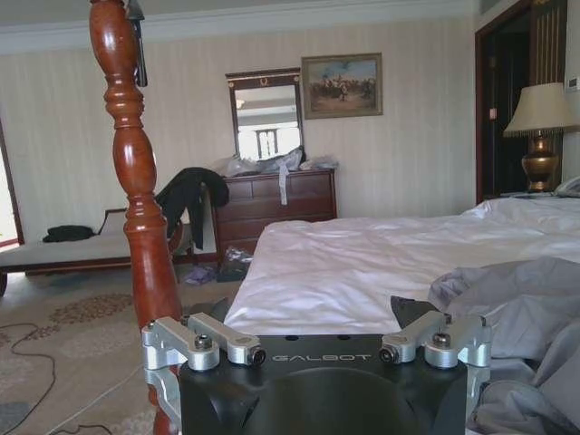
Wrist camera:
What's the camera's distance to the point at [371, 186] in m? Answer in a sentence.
Its depth is about 3.8 meters.
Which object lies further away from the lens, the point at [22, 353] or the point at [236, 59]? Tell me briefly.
The point at [236, 59], by depth.
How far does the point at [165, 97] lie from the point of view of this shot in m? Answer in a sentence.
It's 3.6 meters away.
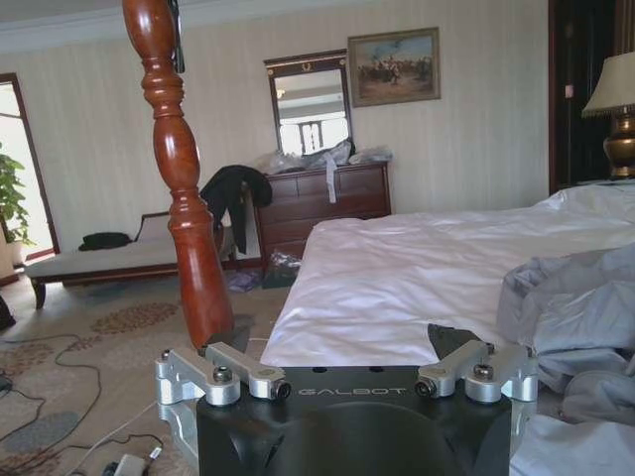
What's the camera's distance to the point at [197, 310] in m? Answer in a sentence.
Its depth is about 0.8 meters.
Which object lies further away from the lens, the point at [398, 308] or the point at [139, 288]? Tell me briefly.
The point at [139, 288], by depth.
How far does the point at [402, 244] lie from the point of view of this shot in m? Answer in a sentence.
It's 1.3 meters away.
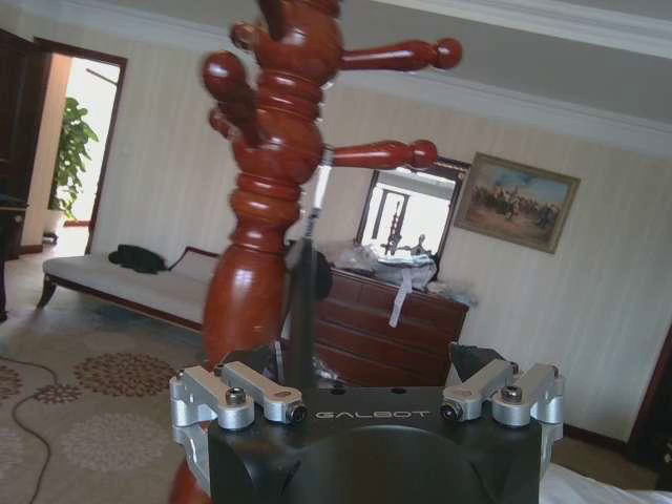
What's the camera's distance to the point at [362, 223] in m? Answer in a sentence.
Its depth is about 3.4 meters.
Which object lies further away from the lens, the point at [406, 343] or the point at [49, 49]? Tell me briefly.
The point at [49, 49], by depth.
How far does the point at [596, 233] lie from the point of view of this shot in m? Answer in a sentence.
It's 3.2 meters away.
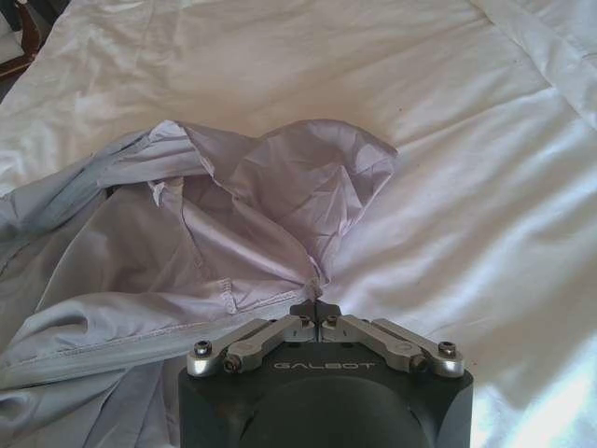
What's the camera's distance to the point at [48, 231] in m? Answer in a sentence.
Its depth is about 0.5 meters.
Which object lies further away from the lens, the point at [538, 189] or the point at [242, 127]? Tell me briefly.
The point at [242, 127], by depth.
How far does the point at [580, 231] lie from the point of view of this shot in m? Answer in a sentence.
It's 0.3 meters away.
